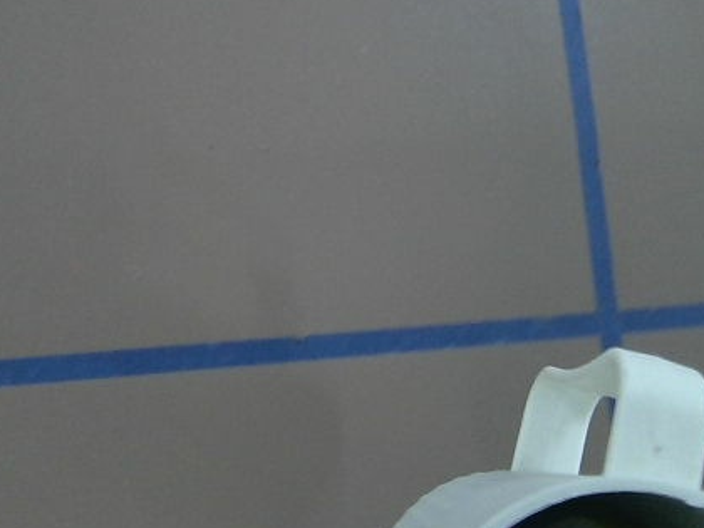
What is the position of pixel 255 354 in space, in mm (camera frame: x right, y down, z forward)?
(-37, 35, 301)

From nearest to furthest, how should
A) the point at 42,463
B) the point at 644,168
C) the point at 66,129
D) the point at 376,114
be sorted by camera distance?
the point at 42,463, the point at 66,129, the point at 376,114, the point at 644,168

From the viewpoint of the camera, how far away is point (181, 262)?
0.988 feet

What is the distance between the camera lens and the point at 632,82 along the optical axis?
35.4cm

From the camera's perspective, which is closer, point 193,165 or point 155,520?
point 155,520

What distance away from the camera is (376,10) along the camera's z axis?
0.335 m

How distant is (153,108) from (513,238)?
158 mm

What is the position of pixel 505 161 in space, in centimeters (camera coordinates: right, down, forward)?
(6.6, -4.4, 33.6)

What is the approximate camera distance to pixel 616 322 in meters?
0.334

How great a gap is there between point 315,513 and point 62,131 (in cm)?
17.6

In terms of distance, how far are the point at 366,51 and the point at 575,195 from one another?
0.110 meters

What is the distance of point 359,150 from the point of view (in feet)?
1.060

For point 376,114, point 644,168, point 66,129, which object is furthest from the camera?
point 644,168

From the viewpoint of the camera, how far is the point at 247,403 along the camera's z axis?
0.298 meters

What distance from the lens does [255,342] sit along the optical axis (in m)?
0.302

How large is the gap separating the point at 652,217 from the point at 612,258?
2.8 cm

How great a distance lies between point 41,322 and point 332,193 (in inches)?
4.83

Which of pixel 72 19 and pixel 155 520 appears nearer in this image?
pixel 155 520

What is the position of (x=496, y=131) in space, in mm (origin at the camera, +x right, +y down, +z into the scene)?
(62, -57, 337)

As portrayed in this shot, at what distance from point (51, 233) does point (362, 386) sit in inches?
5.24

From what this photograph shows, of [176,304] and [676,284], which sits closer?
[176,304]

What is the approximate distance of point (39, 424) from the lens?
281 mm

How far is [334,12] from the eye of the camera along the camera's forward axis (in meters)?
0.331
